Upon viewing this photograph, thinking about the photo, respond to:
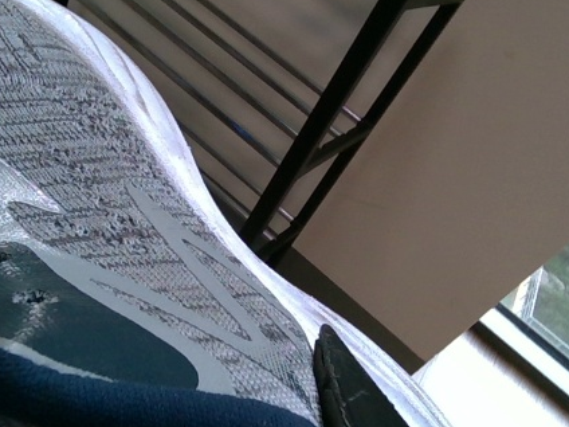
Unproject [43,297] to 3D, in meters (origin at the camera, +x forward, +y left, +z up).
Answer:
(0.074, 0.034, -0.012)

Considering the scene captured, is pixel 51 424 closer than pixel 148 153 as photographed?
Yes

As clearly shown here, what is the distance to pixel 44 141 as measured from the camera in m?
0.115

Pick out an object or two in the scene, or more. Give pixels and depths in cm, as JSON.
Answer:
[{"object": "grey sneaker", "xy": [63, 151], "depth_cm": 11.5}]

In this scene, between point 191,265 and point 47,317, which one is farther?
point 191,265

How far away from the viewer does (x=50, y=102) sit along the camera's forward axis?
12.6 cm

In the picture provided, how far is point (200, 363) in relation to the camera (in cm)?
7.5

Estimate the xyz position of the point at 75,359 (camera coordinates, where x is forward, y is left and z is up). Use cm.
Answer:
(6.4, 2.6, -1.8)

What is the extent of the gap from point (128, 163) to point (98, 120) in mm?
17

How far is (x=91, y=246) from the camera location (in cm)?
9.3

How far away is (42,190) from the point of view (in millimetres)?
102

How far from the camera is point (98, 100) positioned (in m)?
0.134

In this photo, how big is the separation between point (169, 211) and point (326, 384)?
50 millimetres

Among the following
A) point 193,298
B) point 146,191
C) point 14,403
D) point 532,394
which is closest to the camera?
point 14,403

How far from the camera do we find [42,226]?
3.66 inches

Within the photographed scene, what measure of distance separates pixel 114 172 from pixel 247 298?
1.73 inches

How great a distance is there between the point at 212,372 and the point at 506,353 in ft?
3.824

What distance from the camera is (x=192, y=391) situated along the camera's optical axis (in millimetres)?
64
